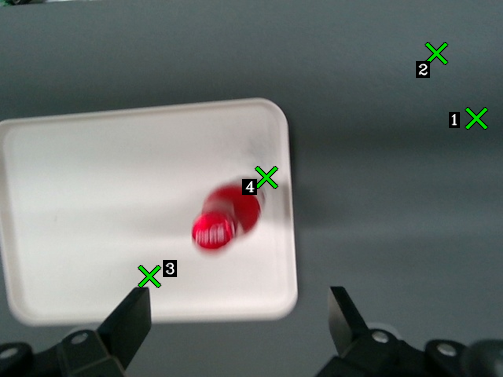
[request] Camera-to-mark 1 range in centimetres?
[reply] 35.0 centimetres
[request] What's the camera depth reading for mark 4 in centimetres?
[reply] 37.0 centimetres
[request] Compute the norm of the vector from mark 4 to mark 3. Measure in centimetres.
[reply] 19.9 centimetres
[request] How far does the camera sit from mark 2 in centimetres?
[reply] 34.6 centimetres
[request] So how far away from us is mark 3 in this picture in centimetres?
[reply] 39.1 centimetres
